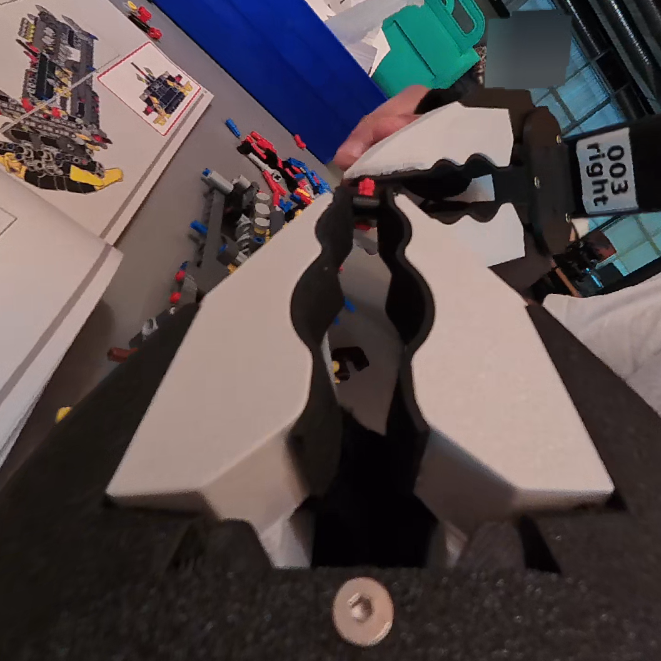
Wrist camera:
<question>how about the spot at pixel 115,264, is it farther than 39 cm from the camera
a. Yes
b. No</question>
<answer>b. No</answer>
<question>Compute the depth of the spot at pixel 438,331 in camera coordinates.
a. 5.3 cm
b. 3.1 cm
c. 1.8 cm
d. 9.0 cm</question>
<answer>d. 9.0 cm</answer>
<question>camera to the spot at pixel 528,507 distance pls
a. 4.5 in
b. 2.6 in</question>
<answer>b. 2.6 in</answer>
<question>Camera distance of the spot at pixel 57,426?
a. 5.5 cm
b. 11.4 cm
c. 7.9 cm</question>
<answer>c. 7.9 cm</answer>
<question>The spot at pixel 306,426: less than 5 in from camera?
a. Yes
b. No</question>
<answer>a. Yes</answer>
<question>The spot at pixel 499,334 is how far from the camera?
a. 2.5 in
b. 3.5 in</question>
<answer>b. 3.5 in</answer>
